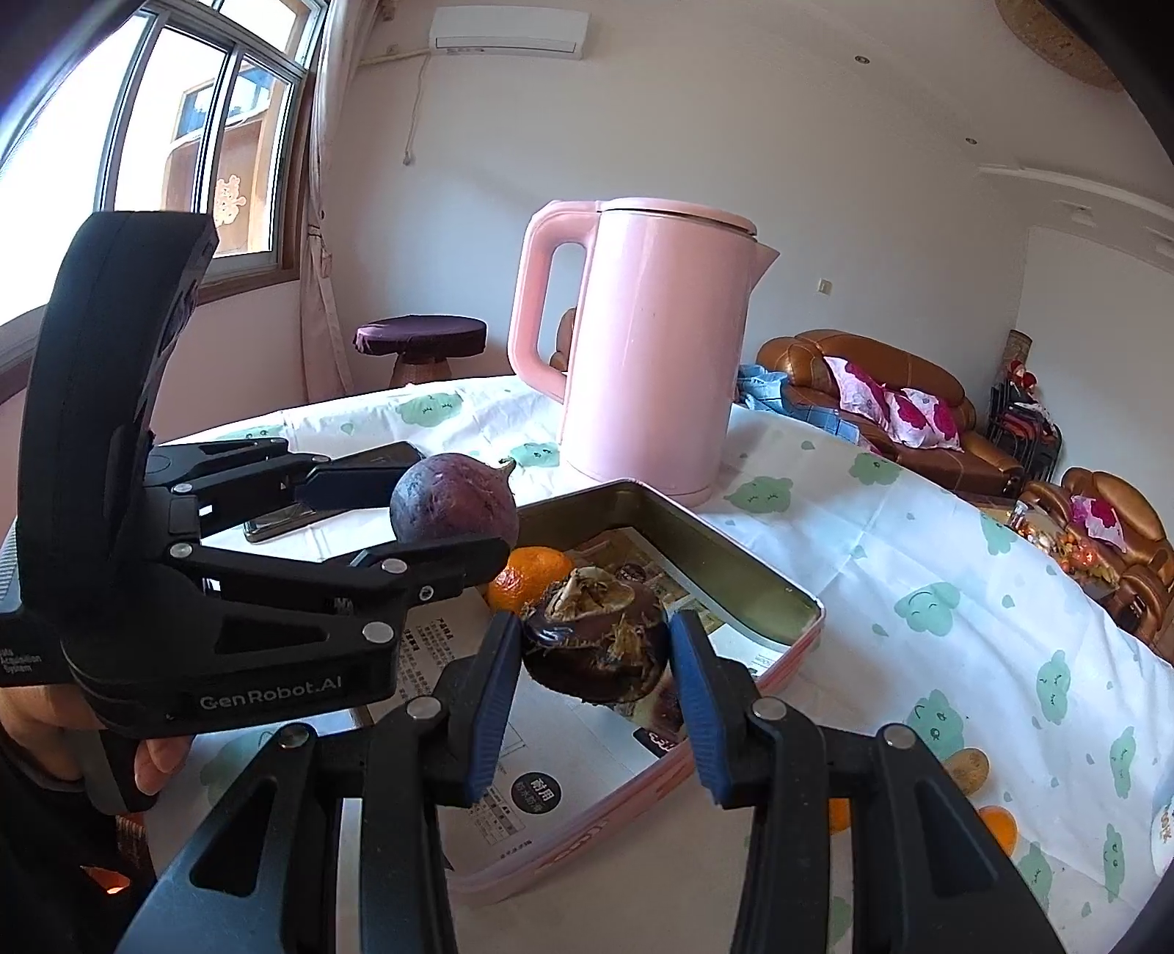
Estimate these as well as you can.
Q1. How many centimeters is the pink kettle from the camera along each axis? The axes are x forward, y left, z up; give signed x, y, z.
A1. (26.6, -5.1, 15.3)

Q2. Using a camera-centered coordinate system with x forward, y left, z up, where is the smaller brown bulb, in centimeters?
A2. (10.9, -0.1, -3.1)

